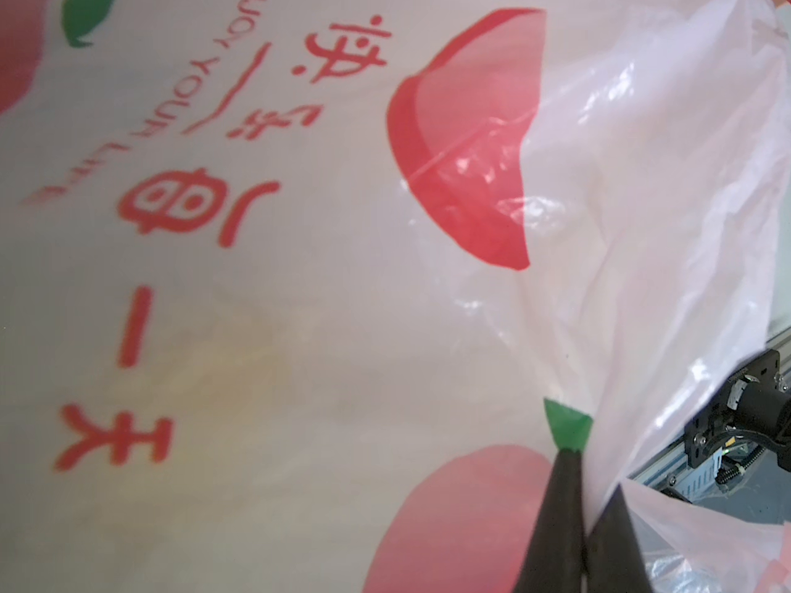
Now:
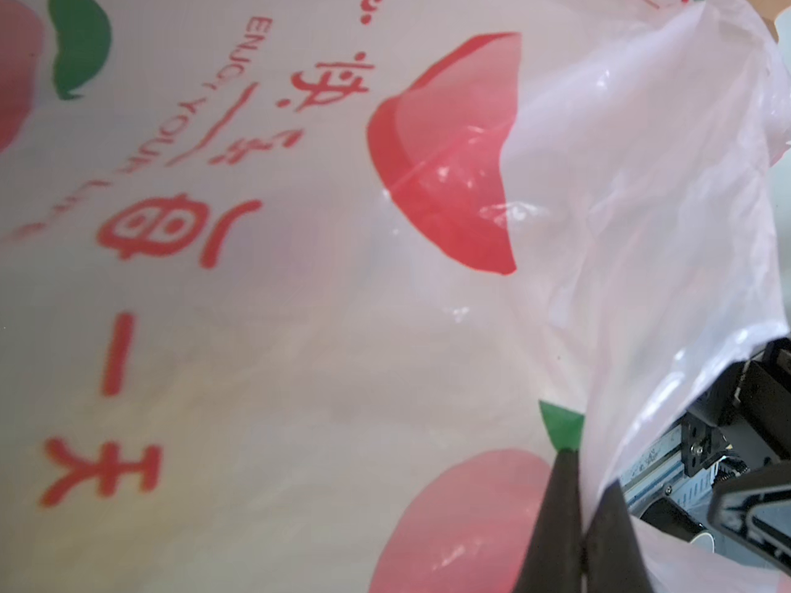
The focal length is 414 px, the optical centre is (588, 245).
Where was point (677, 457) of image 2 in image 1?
[681, 448]
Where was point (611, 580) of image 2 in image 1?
on the gripper
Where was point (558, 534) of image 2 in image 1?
on the gripper
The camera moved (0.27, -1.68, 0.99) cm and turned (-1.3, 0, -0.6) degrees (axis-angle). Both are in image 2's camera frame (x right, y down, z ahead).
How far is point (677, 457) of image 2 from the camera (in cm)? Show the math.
Same point in image 1: (681, 448)
Lens distortion: small, but non-square pixels can throw off triangulation
Estimated depth: about 44.8 cm
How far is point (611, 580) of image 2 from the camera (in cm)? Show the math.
Same point in image 1: it moves with the camera, so can't triangulate
Estimated depth: about 6.2 cm
